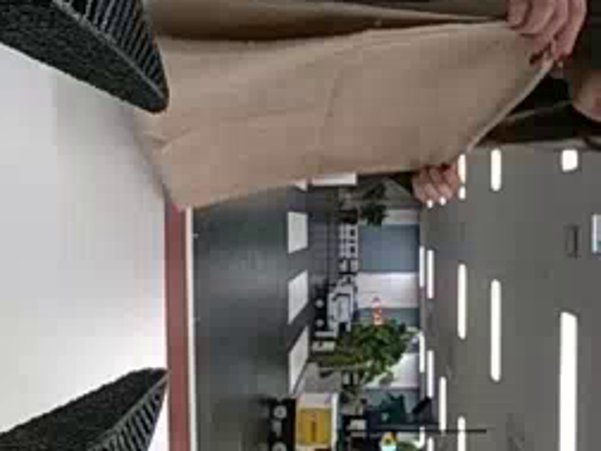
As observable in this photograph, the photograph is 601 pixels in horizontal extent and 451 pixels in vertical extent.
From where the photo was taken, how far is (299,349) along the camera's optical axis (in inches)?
299.66

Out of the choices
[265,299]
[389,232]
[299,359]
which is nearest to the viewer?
[265,299]

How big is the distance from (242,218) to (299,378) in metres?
3.79

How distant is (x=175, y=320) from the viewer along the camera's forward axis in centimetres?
307.8

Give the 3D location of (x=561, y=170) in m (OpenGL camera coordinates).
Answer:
(2.205, 0.468, -4.115)

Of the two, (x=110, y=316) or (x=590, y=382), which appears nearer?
(x=110, y=316)

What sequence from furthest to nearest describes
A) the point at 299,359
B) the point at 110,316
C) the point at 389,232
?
the point at 389,232, the point at 299,359, the point at 110,316

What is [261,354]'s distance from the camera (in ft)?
17.02

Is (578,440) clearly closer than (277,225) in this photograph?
Yes

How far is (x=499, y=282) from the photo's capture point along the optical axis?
6.20m

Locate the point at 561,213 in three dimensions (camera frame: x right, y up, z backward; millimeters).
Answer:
(2203, 104, -4104)

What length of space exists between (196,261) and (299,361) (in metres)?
4.57

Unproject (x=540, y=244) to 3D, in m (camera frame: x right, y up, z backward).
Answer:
(2.278, -0.180, -4.648)

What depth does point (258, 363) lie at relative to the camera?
16.749ft

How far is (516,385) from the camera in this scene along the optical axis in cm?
538.7

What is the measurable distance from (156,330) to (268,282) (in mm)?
4900

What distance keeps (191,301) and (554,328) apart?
306.3 cm

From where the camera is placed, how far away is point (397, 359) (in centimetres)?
923.4

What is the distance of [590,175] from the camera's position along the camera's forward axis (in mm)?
3541

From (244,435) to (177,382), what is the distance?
1.70m

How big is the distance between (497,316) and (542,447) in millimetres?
1988

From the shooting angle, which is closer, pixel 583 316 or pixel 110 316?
pixel 110 316

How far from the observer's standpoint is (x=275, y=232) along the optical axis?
6011 millimetres
